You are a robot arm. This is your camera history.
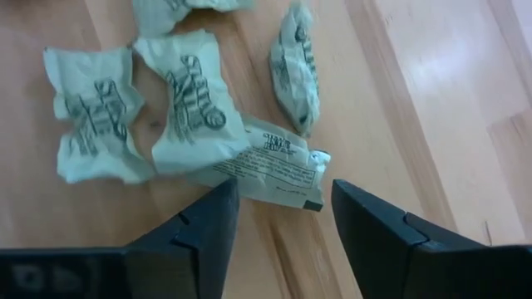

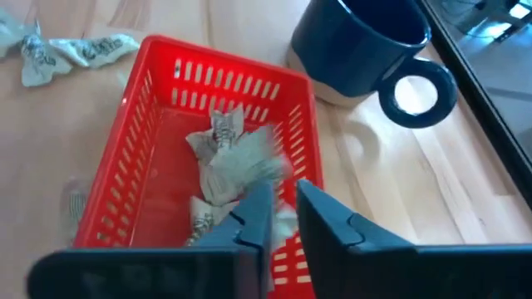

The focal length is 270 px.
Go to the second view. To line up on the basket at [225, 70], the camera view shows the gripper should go up.
